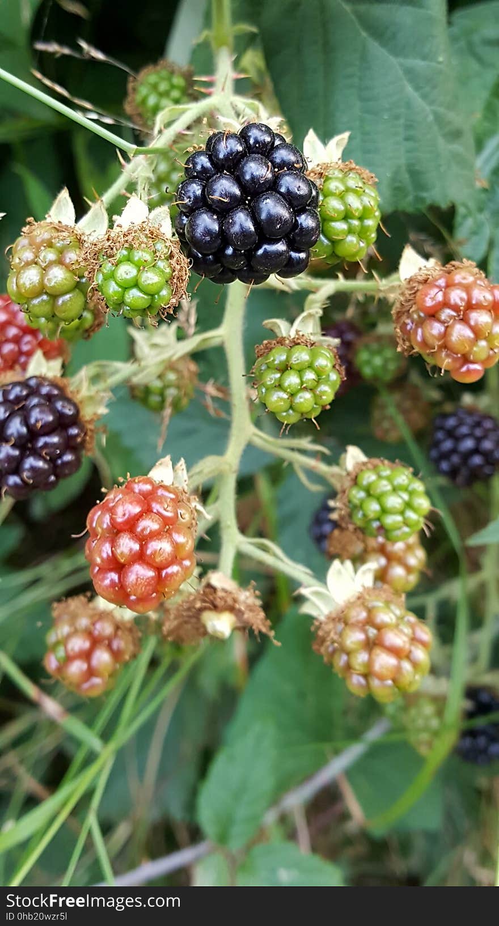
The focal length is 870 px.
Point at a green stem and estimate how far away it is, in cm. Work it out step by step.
Location: (235, 424)
Edge pixels: (227, 574), (238, 283)
Apparent span = sqrt((238 - 227)^2 + (574 - 283)^2) = 291 px
Real span ≈ 4.8 cm
Distance = focal length * real span / apparent span = 870 * 4.8 / 291 = 14.4 cm
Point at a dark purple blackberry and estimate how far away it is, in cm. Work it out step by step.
Location: (247, 207)
Edge pixels: (245, 126), (249, 281)
Apparent span = sqrt((249 - 245)^2 + (281 - 126)^2) = 155 px
Real span ≈ 2.0 cm
Distance = focal length * real span / apparent span = 870 * 2.0 / 155 = 11.2 cm
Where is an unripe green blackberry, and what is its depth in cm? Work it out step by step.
Location: (52, 281)
Edge pixels: (32, 222), (71, 340)
Apparent span = sqrt((71 - 32)^2 + (340 - 222)^2) = 124 px
Real span ≈ 1.7 cm
Distance = focal length * real span / apparent span = 870 * 1.7 / 124 = 11.9 cm
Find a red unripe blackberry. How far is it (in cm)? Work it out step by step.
Location: (140, 543)
Edge pixels: (126, 606), (155, 480)
Apparent span = sqrt((155 - 126)^2 + (606 - 480)^2) = 129 px
Real span ≈ 1.7 cm
Distance = focal length * real span / apparent span = 870 * 1.7 / 129 = 11.5 cm
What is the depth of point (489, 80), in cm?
17.1
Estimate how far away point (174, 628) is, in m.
0.137
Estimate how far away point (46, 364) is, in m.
0.143
